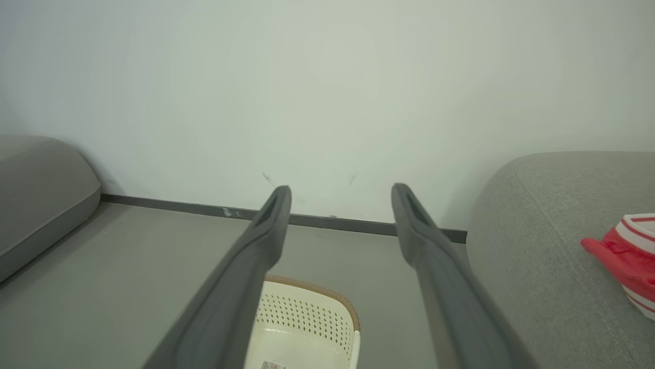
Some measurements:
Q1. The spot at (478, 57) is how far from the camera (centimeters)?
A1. It's 42.4 centimeters away.

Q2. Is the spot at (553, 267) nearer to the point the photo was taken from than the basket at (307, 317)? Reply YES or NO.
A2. YES

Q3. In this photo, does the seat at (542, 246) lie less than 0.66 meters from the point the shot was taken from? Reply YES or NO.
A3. YES

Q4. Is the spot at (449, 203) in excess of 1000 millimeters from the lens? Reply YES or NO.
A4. NO

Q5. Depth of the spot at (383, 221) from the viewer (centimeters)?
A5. 69.0 centimeters from the camera.

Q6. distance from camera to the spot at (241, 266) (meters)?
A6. Its depth is about 0.070 meters.

